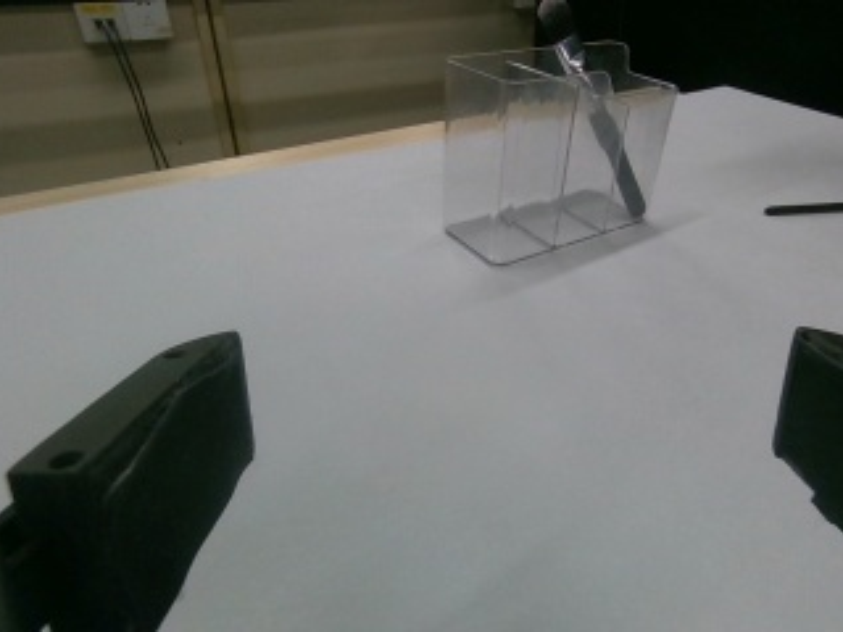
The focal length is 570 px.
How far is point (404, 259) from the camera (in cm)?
32.7
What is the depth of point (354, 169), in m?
0.434
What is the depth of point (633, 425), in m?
0.226
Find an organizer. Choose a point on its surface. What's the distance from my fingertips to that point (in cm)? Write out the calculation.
Where the fingertips would meet: at (505, 354), depth ≈ 11.4 cm
Organizer: at (554, 135), depth ≈ 29.1 cm
Ahead = object depth − fingertip depth = 29.1 − 11.4 = 17.7 cm
Right of the fingertips ≈ 4.0 cm
Down from the fingertips ≈ -10.0 cm
Straight-line distance = √(ahead² + right² + down²) = √(17.7² + 4.0² + (-10.0)²) = 20.7 cm
